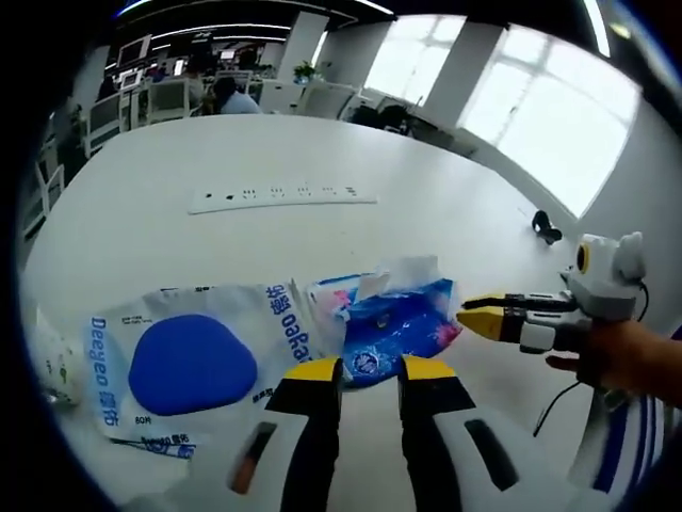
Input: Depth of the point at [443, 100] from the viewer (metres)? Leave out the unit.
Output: 2.193
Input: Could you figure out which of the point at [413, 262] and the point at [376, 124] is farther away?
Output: point at [376, 124]
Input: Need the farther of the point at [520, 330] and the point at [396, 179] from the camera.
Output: point at [396, 179]
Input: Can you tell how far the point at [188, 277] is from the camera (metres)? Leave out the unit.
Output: 0.171
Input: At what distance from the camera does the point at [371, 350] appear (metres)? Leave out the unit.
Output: 0.178
